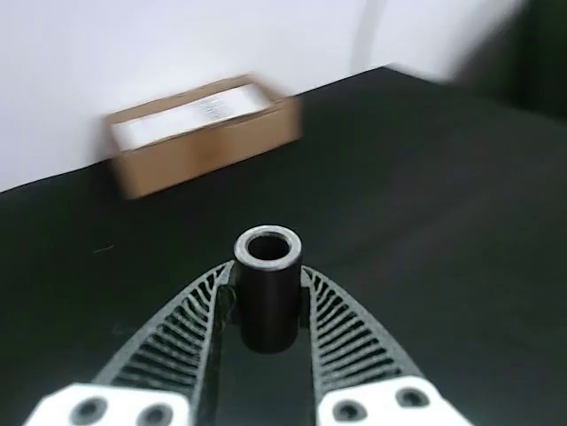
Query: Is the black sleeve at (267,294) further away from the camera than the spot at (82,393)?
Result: Yes
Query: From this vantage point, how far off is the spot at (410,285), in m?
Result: Looks like 0.277 metres.
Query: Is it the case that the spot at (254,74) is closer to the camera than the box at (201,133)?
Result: No
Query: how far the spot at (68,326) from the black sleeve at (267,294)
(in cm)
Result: It's about 23.1 centimetres.
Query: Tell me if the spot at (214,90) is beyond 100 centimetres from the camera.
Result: No
